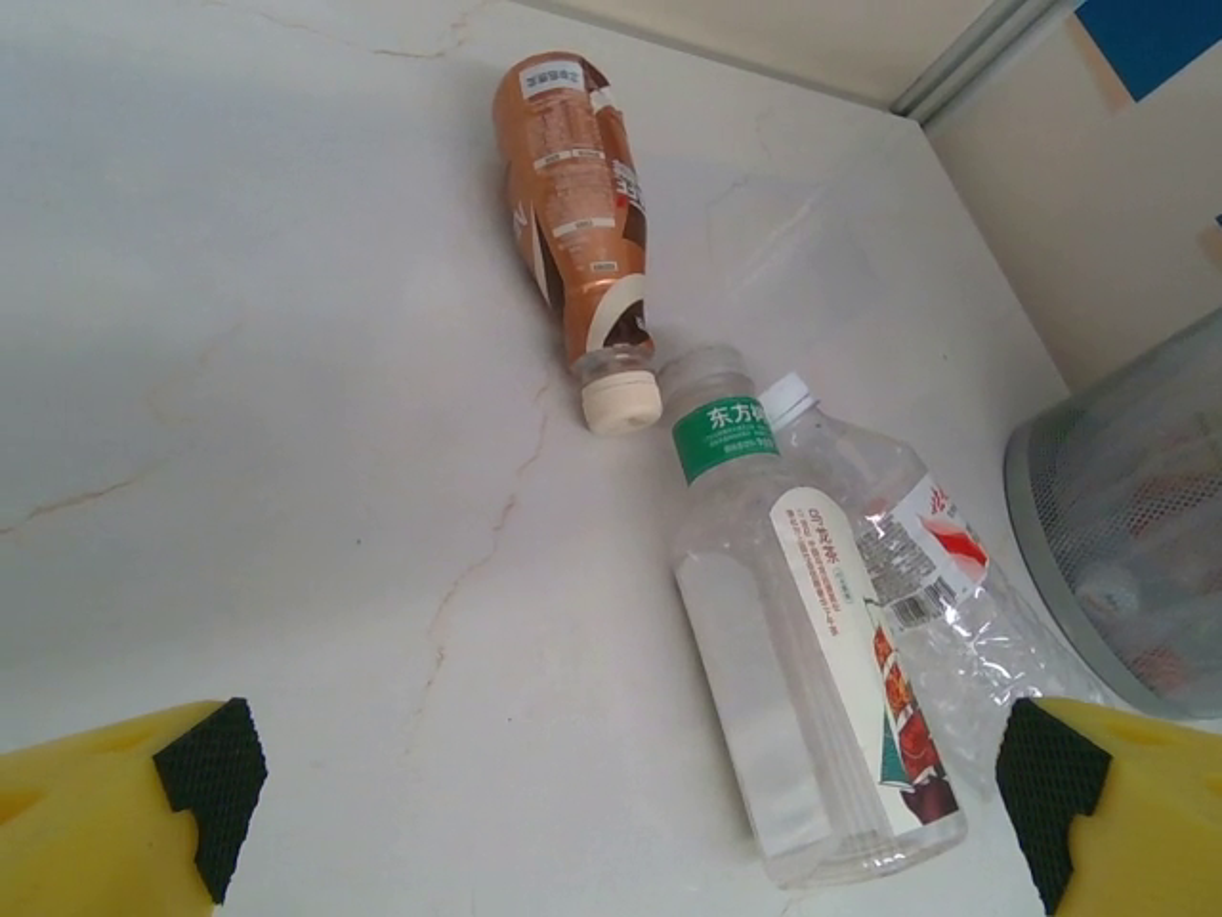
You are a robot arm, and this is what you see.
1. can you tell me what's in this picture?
three plastic bottles, one with a brown wrapper and two clear ones, lie on a white marbled surface beside a grey mesh bin, with the gripper's yellow and black jaws at the bottom corners.
2. Compare the depth of the bin @ [1127, 535] and the brown bottle @ [573, 191]. Which is farther?
the bin
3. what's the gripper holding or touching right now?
nothing, the jaws are open and empty
4. Please work out how wide the brown bottle @ [573, 191] is. Roughly is fine.
approx. 5 cm
